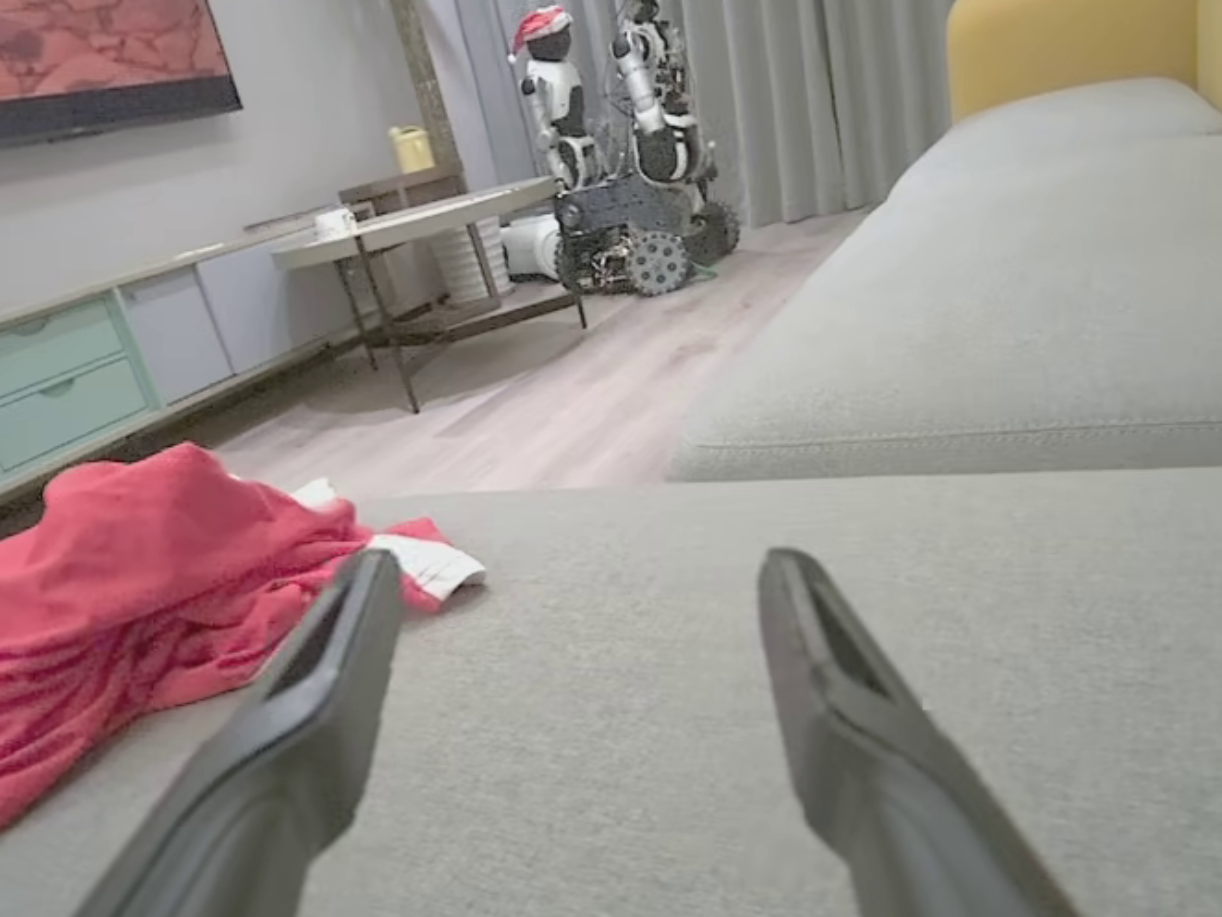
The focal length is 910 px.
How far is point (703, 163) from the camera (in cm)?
305.7
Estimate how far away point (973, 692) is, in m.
0.293
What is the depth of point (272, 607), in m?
0.428
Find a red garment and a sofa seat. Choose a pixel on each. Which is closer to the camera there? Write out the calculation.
Red garment: at (135, 601), depth ≈ 40.5 cm
Sofa seat: at (1106, 302), depth ≈ 67.4 cm
Depths: 40.5 < 67.4
Closer: red garment
